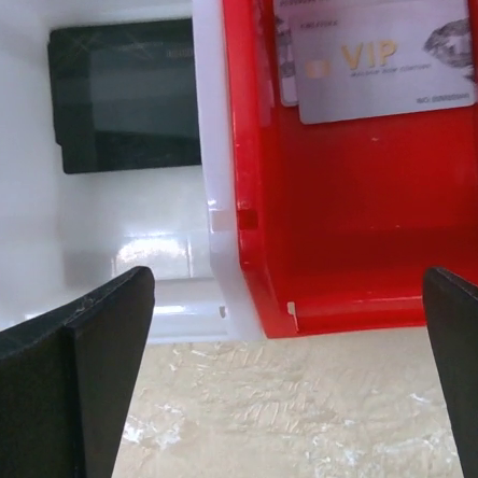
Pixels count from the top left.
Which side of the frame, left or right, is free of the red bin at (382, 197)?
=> Left.
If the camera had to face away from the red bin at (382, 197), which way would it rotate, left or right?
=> Left.
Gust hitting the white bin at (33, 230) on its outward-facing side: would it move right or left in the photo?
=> Right.
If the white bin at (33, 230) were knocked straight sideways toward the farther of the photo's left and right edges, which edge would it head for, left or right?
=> Right.
